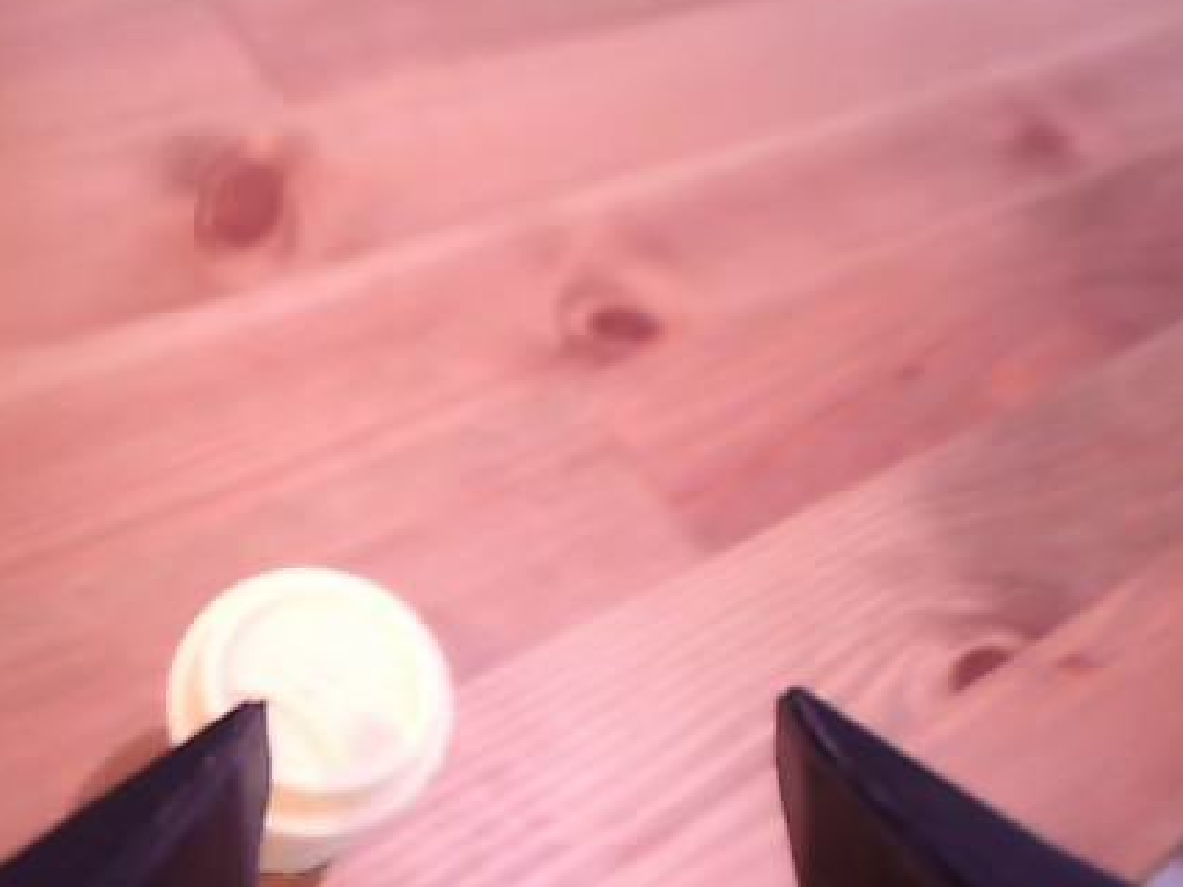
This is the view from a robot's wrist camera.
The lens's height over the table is 7.5 inches.
